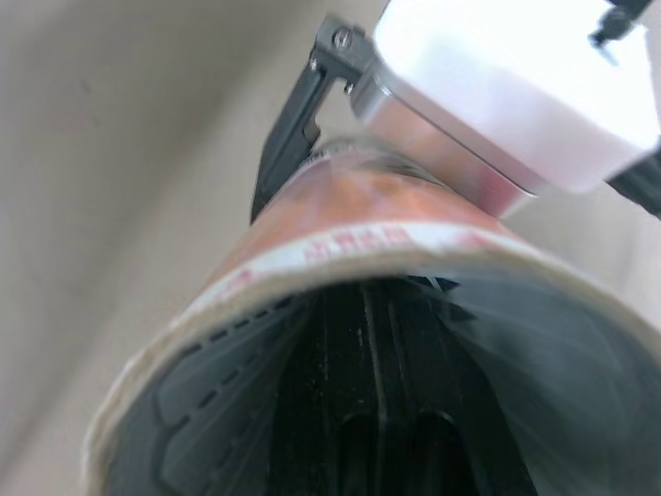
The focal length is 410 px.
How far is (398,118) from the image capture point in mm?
66

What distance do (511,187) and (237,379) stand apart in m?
0.054

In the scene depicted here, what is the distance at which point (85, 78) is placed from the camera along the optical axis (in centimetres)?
18.7

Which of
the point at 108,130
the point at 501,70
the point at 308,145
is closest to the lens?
the point at 501,70

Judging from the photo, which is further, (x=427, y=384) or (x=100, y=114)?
(x=100, y=114)

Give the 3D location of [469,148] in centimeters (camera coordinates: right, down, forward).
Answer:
(2.3, -1.6, 6.5)

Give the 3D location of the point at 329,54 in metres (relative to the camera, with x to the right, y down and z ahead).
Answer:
(0.000, -0.057, 0.117)

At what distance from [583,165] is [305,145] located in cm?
9.0

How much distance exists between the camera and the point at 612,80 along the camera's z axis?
59 mm

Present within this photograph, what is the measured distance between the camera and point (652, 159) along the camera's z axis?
0.085m

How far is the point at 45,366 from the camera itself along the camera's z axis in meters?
0.166

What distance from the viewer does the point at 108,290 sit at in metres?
0.176

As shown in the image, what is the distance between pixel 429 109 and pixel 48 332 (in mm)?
181

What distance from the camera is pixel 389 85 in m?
0.062

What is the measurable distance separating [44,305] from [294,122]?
134mm

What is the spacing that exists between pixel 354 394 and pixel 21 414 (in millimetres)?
175

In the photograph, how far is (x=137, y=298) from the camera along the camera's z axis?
0.178 m

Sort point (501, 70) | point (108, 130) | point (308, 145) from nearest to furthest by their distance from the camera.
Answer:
point (501, 70), point (308, 145), point (108, 130)

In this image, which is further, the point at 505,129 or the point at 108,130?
the point at 108,130

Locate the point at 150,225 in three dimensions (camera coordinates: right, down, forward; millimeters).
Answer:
(-83, -10, 184)

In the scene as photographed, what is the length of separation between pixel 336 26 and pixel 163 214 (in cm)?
11.6

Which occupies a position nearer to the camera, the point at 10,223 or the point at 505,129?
the point at 505,129

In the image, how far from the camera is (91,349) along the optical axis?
6.74 inches
